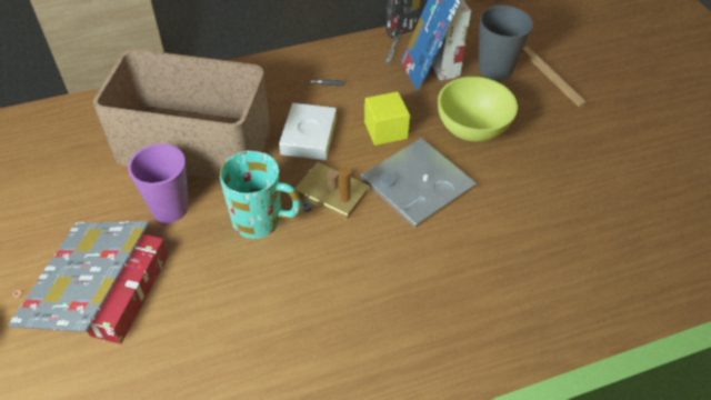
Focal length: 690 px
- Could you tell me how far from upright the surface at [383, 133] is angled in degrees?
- 0°.
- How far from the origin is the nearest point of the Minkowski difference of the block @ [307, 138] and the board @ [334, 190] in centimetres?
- 1.7 cm.
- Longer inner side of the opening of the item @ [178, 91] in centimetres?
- 20.9 cm.
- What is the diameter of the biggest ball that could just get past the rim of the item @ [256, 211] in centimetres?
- 7.4 cm.
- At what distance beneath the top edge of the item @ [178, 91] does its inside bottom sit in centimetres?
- 11.1 cm.
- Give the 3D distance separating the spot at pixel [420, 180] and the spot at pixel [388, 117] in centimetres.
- 10.9 cm.
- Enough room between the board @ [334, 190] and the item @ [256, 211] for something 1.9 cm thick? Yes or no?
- Yes.
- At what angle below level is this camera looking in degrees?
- 51°.
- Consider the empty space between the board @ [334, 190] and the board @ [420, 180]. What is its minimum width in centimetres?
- 0.7 cm.
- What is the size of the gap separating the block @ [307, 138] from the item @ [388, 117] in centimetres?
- 4.7 cm.
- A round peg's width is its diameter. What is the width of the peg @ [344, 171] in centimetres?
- 1.7 cm.
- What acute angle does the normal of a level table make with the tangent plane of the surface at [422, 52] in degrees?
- 18°.
